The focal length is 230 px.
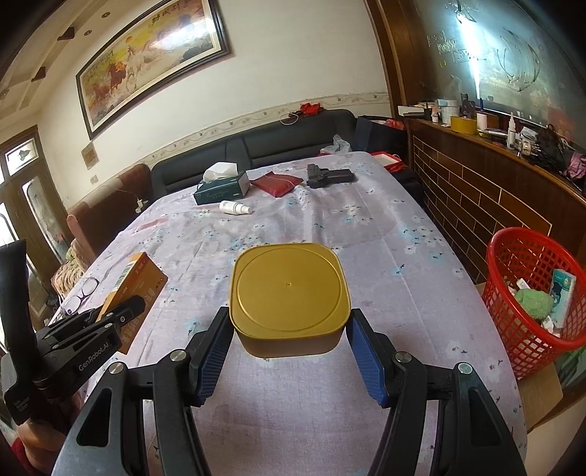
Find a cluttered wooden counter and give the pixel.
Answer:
(494, 172)

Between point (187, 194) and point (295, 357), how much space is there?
29.12 inches

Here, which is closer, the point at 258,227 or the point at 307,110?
the point at 258,227

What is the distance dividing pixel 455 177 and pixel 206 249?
864mm

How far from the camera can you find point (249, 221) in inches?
17.87

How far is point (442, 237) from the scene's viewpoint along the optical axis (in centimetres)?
28.2

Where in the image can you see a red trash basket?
[531, 289]

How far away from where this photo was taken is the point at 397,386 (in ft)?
0.205

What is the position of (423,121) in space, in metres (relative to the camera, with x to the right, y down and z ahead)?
(0.604, -0.588, 0.743)

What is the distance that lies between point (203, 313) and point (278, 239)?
0.571ft

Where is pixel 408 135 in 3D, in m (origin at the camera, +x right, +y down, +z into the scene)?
(0.728, -0.717, 1.090)

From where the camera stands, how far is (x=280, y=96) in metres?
1.469

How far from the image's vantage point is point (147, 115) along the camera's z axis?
1531 millimetres

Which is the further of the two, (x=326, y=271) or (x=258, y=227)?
(x=258, y=227)

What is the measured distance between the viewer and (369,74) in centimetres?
126.3

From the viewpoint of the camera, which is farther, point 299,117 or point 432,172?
point 299,117

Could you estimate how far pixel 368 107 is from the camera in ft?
4.692

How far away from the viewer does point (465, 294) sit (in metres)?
0.196

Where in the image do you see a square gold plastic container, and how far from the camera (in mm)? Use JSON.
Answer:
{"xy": [289, 289], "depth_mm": 119}

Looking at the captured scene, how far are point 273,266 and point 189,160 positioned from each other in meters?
1.853
